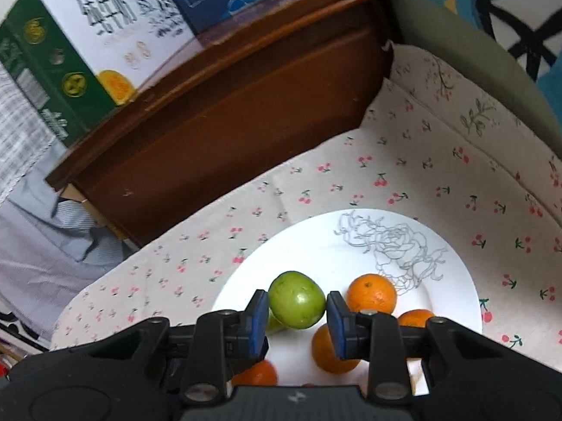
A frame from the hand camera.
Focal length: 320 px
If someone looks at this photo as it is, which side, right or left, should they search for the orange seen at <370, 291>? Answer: Right
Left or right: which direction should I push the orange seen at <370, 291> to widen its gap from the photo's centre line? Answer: Right
